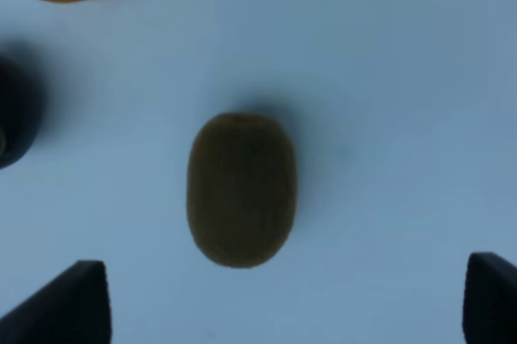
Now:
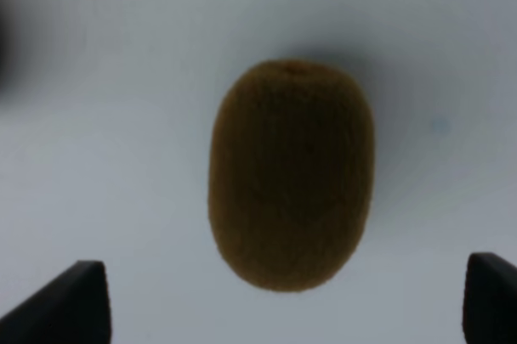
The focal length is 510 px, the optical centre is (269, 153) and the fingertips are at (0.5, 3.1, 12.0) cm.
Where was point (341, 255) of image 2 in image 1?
[277, 241]
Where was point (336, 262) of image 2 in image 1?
[274, 246]
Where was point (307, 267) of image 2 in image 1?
[253, 249]
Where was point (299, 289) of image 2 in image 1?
[248, 265]
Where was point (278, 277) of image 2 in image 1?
[233, 256]
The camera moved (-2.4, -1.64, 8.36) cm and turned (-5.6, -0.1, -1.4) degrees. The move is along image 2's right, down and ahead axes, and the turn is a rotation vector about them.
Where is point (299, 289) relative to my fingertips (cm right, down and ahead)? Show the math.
Match in image 1: (248, 265)
Lens distortion: small
Corrected for the turn = (248, 265) rotated by (5.6, 0.1, 1.4) degrees = (247, 213)
Parallax in y = 213 - 289 = -76 px
Pixels from centre = 213 - 153 = 60 px
Depth = (focal length * move down - pixels from centre * move ahead) / parallax = (510 * (-1.64) - 60 * 8.36) / (-76) = (-836.4 - 501.6) / (-76) = -1338 / (-76) = 17.6 cm
Right of the camera = (x - centre x) * depth / focal length = (299 - 269) * 17.6 / 510 = 1.0 cm
Down from the camera = (y - centre y) * depth / focal length = (289 - 153) * 17.6 / 510 = 4.7 cm
From the fingertips = (right, down, depth) - fingertips = (1.0, 4.7, 17.6) - (0.5, 3.1, 12.0) = (0.5, 1.6, 5.6) cm
Is that point where the fingertips would close? no
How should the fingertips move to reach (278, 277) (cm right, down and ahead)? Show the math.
Match in image 1: (233, 256)
Lens distortion: small
Corrected for the turn = (233, 256) rotated by (5.6, 0.1, 1.4) degrees = (233, 204)
Parallax in y = 204 - 277 = -73 px
Pixels from centre = 204 - 153 = 51 px
Depth = (focal length * move down - pixels from centre * move ahead) / parallax = (510 * (-1.64) - 51 * 8.36) / (-73) = (-836.4 - 426.36) / (-73) = -1262.76 / (-73) = 17.3 cm
Right of the camera = (x - centre x) * depth / focal length = (278 - 269) * 17.3 / 510 = 0.3 cm
Down from the camera = (y - centre y) * depth / focal length = (277 - 153) * 17.3 / 510 = 4.2 cm
From the fingertips = (right, down, depth) - fingertips = (0.3, 4.2, 17.3) - (0.5, 3.1, 12.0) = (-0.2, 1.1, 5.3) cm
Is that point where the fingertips would close? no
